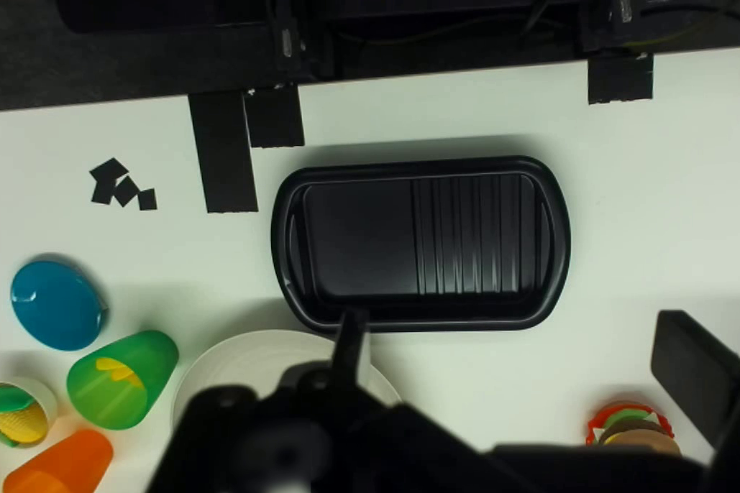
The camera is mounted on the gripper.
Q: Width across the blue lid located at (x=54, y=295), please. No need to be exact.
A: about 10 cm
Q: Where along the depth axis is the small cup located at (x=44, y=399), counting from the camera? No need to be exact.
A: about 54 cm
Q: Please estimate how far the lime-green cup located at (x=118, y=378) lies from the small cup located at (x=44, y=399). No need to be exact.
A: about 14 cm
